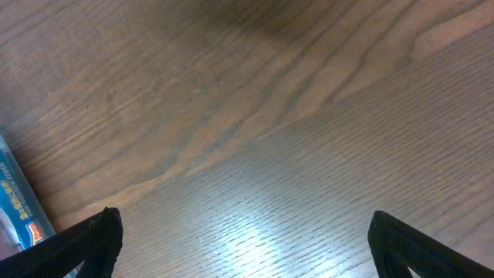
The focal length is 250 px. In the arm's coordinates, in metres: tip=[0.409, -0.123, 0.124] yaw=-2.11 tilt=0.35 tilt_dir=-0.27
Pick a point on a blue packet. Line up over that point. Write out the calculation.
Blue packet: at (26, 228)
Spot straight below the gripper: (259, 163)
Offset right in the picture ≈ -0.221 m
Offset up in the picture ≈ -0.066 m
Picture right, in the arm's axes = (cos(yaw), sin(yaw)) = (cos(-2.11), sin(-2.11)) = (-0.513, -0.858)
Picture up, in the arm's axes = (-sin(yaw), cos(yaw)) = (0.858, -0.513)
Move = offset right × picture right + offset up × picture up = -0.221 × (-0.513, -0.858) + (-0.066) × (0.858, -0.513) = (0.057, 0.223) m
New position = tip + move = (0.409, -0.123) + (0.057, 0.223) = (0.466, 0.100) m
Length of the move = √(0.057² + 0.223²) = 0.230 m
Already lined up (within 0.02 m)? 0.230 ≥ 0.02, so no
